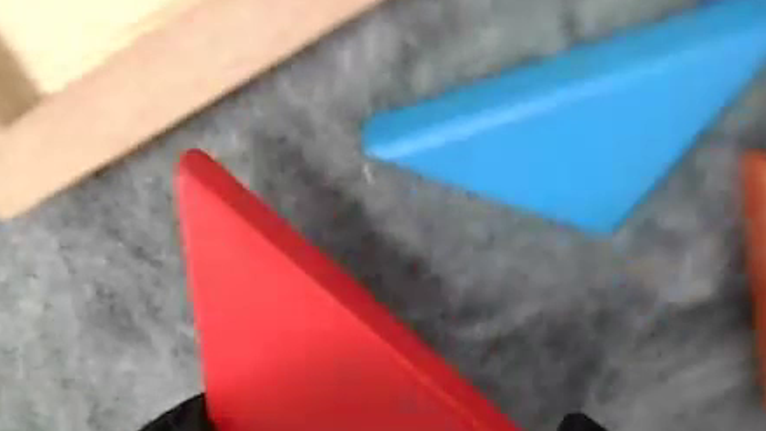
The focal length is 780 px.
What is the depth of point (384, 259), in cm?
11.5
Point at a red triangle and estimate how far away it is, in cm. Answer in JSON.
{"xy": [323, 391], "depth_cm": 10.6}
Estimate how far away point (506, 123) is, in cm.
9.4
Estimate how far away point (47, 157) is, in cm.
10.0
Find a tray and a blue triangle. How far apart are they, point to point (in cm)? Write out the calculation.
Tray: pixel (96, 110), depth: about 9.7 cm
Blue triangle: pixel (602, 117), depth: about 9.1 cm
Difference across the image: about 6.0 cm
Depth difference = 9.7 - 9.1 = 0.6 cm
Straight-line distance = sqrt(difference across the image^2 + depth difference^2) = sqrt(6.0^2 + 0.6^2) = 6.0 cm
